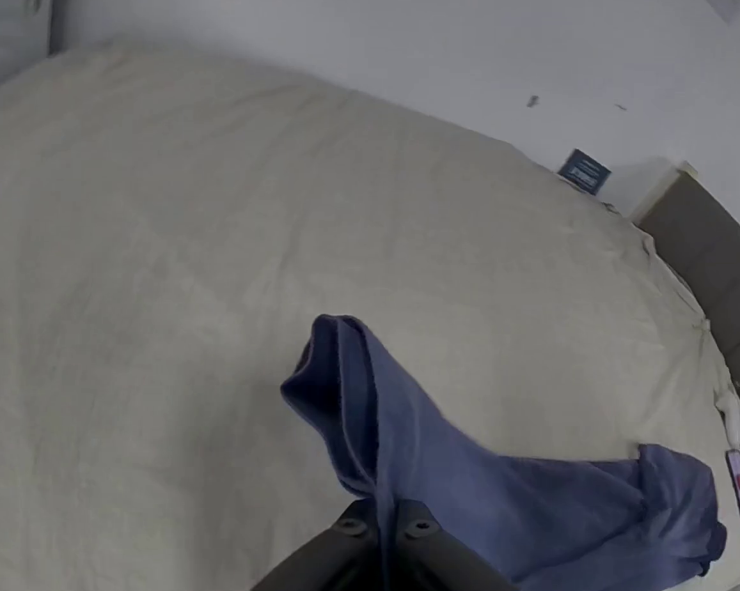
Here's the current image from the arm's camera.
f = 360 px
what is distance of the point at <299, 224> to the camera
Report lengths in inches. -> 16.4 inches
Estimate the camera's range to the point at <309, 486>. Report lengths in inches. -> 9.3 inches
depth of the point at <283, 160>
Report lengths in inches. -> 19.7 inches
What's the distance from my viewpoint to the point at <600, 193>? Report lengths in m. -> 1.130 meters
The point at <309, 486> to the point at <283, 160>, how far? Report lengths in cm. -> 43.5 centimeters
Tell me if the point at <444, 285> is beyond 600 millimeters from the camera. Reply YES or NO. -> NO
